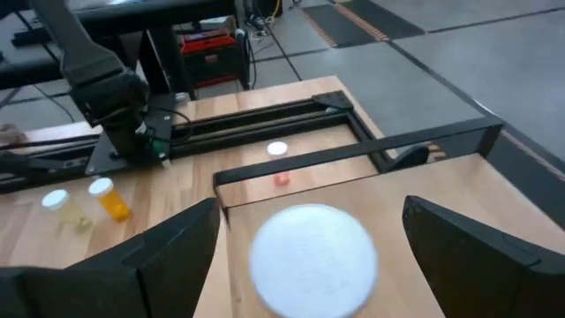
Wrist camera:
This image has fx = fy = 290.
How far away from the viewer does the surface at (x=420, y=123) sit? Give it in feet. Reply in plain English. The depth of the surface at (x=420, y=123) is 6.2 ft.
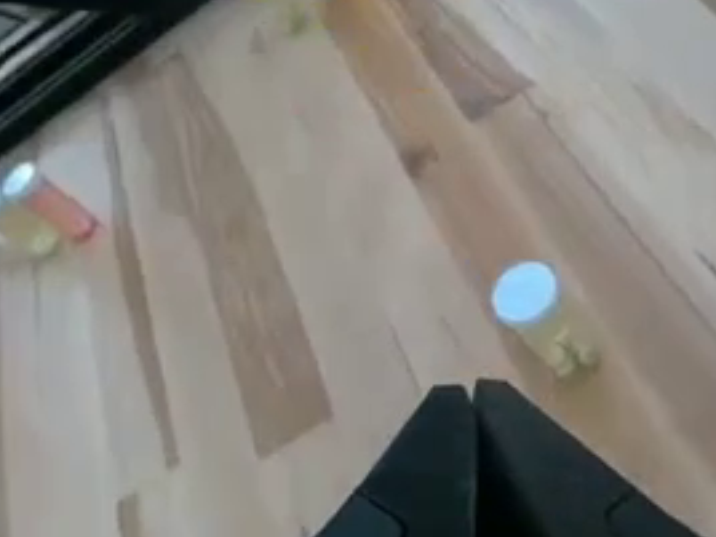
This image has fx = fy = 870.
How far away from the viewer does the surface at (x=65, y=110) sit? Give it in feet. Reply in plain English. The depth of the surface at (x=65, y=110) is 2.4 ft.
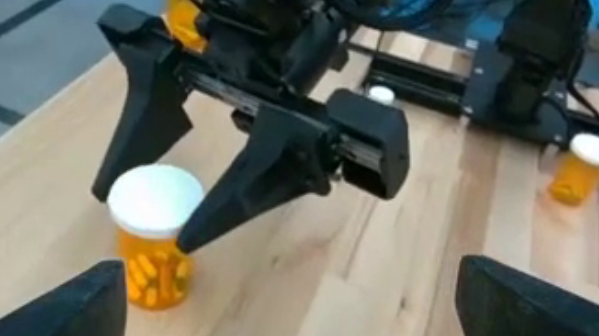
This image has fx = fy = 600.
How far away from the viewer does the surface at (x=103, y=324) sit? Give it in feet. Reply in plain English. The depth of the surface at (x=103, y=324) is 0.3 ft.
